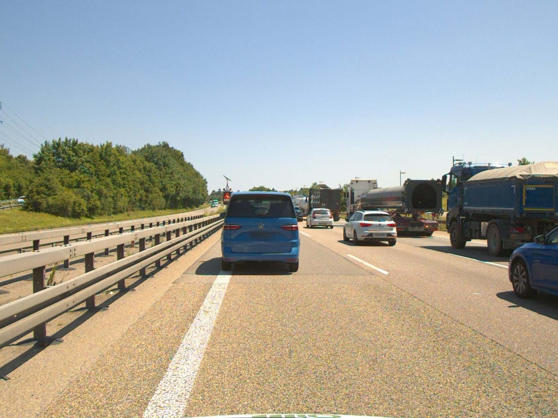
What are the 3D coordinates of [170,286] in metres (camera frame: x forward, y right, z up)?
(11.02, -2.13, -1.44)

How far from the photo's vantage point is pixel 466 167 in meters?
22.5

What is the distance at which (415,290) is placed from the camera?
34.9 feet

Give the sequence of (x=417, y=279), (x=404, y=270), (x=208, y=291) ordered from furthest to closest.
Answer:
(x=404, y=270), (x=417, y=279), (x=208, y=291)

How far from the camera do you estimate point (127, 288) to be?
33.4ft

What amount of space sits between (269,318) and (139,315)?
185 cm

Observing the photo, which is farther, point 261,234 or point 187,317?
point 261,234

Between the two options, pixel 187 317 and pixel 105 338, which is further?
pixel 187 317

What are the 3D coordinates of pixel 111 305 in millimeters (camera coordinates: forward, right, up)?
(8864, -2655, -1453)

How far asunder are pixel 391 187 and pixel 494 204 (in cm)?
1799

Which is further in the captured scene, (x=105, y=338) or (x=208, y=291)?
(x=208, y=291)

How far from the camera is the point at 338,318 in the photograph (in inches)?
310

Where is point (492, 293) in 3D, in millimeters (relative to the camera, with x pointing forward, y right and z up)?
(10359, 3889, -1470)

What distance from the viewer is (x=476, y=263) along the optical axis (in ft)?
52.1

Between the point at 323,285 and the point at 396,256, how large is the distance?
7250 millimetres

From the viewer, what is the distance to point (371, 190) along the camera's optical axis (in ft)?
143

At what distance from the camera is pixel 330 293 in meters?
10.2

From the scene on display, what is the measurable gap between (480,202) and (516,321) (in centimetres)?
1333

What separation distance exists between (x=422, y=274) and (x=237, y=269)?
14.4 ft

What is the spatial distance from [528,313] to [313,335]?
363 centimetres

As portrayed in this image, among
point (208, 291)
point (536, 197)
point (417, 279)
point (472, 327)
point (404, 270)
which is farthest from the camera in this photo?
point (536, 197)

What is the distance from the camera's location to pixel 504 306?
9.04 meters

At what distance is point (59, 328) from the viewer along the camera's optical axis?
7.04m
